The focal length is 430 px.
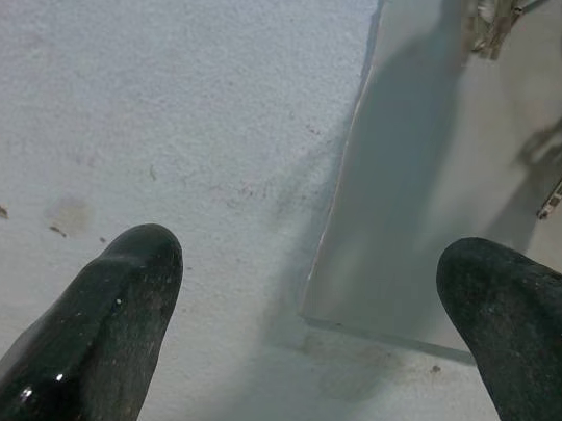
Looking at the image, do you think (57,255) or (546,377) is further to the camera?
(57,255)

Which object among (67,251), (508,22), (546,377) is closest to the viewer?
(546,377)

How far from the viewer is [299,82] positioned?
210 mm

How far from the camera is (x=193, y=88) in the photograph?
213 mm

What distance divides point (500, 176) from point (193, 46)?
167mm

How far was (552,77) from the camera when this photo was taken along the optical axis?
0.659 ft

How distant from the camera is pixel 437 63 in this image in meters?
0.202

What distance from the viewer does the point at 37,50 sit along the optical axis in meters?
0.210

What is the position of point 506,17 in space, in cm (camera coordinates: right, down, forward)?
(10.2, -8.8, 19.3)

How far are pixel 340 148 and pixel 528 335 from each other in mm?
158

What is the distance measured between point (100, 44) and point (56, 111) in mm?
43

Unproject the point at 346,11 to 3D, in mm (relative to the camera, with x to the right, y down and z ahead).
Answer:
(30, -93, 199)

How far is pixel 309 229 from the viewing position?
235 millimetres

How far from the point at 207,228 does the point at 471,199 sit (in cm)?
14.2

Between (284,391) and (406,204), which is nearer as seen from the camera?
(406,204)

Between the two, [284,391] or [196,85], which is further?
[284,391]

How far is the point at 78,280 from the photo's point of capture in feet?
0.235

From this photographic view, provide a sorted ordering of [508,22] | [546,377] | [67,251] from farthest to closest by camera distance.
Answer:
[67,251], [508,22], [546,377]

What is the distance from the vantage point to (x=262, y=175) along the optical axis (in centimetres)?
22.6

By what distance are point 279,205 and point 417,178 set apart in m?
0.074

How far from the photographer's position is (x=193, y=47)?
0.207m

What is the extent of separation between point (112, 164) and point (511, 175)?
208 mm

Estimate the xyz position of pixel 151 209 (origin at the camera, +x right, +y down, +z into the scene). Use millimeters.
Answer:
(-71, -1, 234)
